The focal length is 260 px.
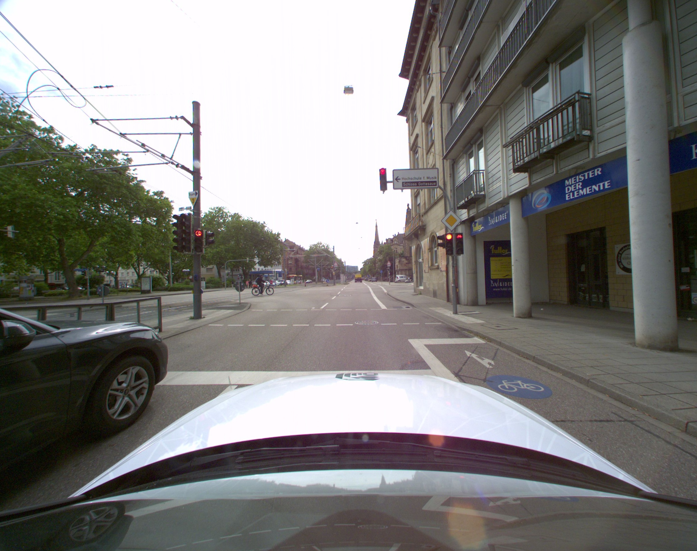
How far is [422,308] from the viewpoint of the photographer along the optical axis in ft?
39.6

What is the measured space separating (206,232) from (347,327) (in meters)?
6.37

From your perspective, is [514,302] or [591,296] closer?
[514,302]

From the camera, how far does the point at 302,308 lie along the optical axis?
1281 centimetres

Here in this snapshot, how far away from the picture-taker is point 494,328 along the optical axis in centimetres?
677

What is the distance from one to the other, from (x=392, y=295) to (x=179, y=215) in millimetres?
15221

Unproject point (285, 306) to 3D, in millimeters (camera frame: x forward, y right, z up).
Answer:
(13933, -3648, -1708)

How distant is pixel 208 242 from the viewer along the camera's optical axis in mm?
9572

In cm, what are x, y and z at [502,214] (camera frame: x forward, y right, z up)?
(937, 536, 211)

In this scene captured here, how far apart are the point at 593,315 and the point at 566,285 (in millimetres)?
3410

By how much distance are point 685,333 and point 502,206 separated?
5547mm

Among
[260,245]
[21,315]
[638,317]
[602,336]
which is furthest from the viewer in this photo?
[260,245]

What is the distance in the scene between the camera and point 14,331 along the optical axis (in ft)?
5.89

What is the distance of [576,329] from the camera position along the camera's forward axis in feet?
20.5

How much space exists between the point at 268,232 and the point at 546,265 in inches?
2747

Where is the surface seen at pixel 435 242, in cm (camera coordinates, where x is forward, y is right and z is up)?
(1661, 521, 200)

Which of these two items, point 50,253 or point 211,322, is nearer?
point 211,322

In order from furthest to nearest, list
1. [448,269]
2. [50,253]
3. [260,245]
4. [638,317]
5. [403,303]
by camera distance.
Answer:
[260,245] → [50,253] → [403,303] → [448,269] → [638,317]

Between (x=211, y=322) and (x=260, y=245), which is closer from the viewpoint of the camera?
(x=211, y=322)

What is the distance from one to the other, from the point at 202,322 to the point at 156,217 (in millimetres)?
36931

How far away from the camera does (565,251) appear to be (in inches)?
437

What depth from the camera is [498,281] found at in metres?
12.2

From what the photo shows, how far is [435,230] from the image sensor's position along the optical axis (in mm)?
15474
